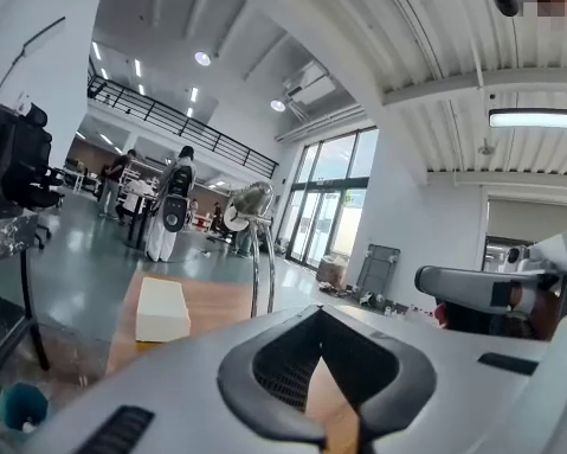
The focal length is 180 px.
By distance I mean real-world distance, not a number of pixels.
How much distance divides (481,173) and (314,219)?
432.5 cm

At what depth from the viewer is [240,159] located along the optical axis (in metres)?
6.653

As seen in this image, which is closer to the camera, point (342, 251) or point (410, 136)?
point (410, 136)

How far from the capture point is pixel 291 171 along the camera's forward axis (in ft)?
21.644

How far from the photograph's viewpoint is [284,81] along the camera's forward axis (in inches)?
189.78

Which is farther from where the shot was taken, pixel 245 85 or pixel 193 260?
pixel 245 85

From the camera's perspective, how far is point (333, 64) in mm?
1210

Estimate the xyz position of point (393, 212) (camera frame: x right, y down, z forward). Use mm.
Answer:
(2203, -280, 3169)

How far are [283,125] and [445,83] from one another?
22.502 feet

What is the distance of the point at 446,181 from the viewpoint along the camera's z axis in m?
2.320

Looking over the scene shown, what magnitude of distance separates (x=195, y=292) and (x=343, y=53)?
6.795 ft

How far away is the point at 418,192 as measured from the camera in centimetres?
279.7

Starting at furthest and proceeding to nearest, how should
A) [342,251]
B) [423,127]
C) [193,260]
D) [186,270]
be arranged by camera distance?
[342,251] > [193,260] > [186,270] > [423,127]

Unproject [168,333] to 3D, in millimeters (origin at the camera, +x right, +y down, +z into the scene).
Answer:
(-326, 290, 432)

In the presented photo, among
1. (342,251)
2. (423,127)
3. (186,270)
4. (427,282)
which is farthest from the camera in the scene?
(342,251)

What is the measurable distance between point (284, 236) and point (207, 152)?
3.958m

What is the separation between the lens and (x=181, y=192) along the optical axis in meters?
2.161

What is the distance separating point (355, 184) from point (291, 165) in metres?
3.023

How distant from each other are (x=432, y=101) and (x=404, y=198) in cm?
224.6

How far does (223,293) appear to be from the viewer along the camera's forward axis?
91.3 centimetres

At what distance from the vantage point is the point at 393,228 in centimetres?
310.6

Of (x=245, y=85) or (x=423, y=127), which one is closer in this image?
(x=423, y=127)

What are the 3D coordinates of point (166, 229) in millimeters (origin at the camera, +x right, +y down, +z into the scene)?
(-1433, 37, 2076)
